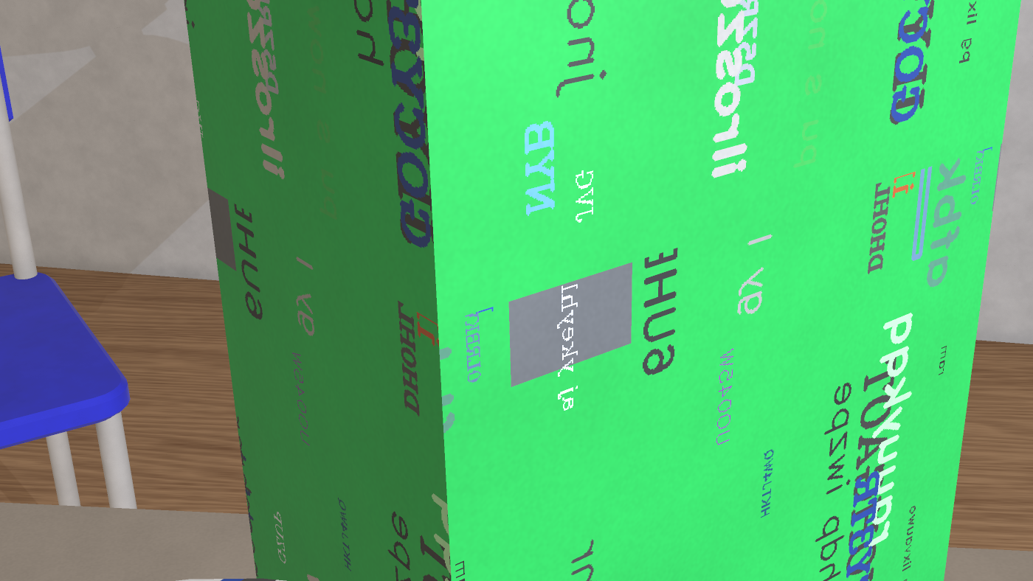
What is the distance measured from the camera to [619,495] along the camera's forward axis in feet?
0.56

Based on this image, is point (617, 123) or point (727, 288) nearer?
point (617, 123)

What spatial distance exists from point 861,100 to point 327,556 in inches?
3.92

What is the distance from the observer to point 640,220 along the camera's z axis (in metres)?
0.16

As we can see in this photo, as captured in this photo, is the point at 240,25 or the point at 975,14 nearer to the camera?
the point at 240,25

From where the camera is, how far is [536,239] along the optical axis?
147 mm

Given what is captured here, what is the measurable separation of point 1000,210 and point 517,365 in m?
2.38

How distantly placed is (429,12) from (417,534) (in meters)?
0.07

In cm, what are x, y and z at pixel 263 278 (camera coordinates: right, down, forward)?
(-3.5, -0.2, 17.9)

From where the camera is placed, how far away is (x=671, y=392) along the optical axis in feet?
0.56

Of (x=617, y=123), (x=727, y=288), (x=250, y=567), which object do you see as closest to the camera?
(x=617, y=123)

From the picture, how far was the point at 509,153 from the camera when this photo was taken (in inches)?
5.53

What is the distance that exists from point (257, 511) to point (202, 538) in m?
0.10

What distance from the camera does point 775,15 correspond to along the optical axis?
15.9cm

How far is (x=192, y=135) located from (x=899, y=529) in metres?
2.61

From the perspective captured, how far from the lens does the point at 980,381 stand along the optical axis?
2.31 meters

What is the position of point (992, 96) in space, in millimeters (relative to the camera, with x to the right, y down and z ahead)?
(72, -29, 193)

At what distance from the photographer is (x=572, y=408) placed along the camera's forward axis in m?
0.16

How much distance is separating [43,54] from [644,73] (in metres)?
2.79

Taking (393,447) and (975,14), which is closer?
(393,447)

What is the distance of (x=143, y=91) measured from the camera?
2.68 meters

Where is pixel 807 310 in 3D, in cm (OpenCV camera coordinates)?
(4.1, 0.3, 18.2)

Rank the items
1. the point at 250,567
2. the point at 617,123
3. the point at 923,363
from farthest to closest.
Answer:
the point at 250,567 → the point at 923,363 → the point at 617,123
